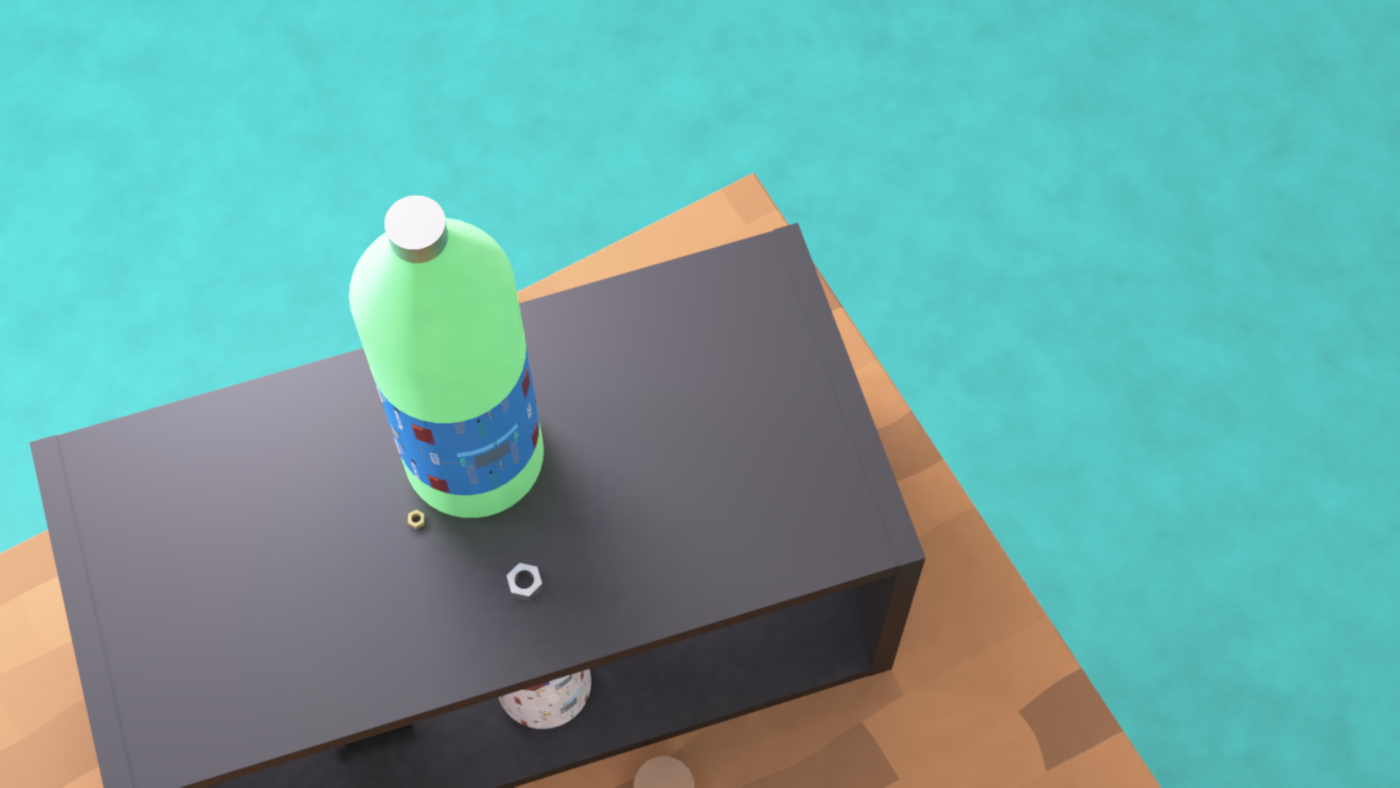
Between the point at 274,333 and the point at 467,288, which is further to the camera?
the point at 274,333

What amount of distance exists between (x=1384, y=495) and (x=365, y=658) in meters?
1.416

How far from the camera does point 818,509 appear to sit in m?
1.348

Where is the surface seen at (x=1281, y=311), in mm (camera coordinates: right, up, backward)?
(658, 93, -2446)

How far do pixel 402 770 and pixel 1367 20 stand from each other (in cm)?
164.2

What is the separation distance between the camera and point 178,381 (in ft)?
7.904

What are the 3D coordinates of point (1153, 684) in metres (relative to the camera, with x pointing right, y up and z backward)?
(0.477, -0.306, -2.275)

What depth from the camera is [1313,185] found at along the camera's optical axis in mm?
2509

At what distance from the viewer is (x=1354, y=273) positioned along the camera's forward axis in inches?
97.04

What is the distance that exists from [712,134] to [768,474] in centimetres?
123.0

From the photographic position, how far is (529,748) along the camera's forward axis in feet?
5.003

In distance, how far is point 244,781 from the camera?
1.515 metres

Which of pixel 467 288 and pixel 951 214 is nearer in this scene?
pixel 467 288

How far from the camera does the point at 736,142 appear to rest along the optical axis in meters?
2.530

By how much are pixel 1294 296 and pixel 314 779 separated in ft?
4.541

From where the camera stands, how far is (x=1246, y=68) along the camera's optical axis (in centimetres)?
257.1

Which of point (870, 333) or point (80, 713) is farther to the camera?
point (870, 333)
